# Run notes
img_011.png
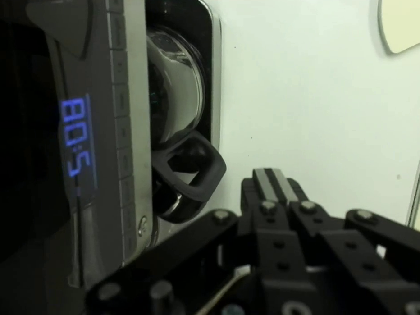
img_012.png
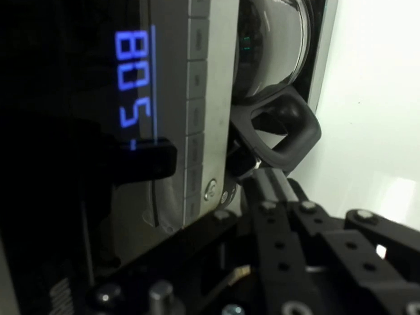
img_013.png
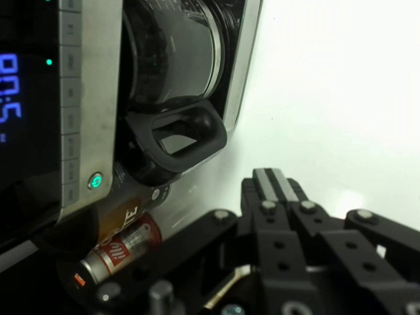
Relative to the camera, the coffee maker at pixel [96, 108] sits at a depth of 19.9cm.
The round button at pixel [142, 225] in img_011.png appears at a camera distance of 20.1cm.
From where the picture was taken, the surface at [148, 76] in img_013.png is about 26.3cm away.
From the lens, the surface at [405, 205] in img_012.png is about 36.9cm away.
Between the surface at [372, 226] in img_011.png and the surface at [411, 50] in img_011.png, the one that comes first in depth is the surface at [372, 226] in img_011.png.
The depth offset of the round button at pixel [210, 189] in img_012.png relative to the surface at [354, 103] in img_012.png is -18.2cm.
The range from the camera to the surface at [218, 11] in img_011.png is 41.8cm.
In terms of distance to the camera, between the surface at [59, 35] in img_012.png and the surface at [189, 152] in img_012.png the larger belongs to the surface at [189, 152] in img_012.png.
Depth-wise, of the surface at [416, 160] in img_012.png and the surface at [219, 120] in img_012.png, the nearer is the surface at [219, 120] in img_012.png.
